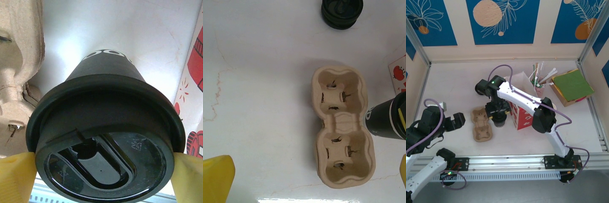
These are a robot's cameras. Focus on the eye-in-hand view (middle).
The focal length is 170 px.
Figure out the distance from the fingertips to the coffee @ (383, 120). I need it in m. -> Approximately 0.242 m.
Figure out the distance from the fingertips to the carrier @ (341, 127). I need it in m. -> Approximately 0.199 m.
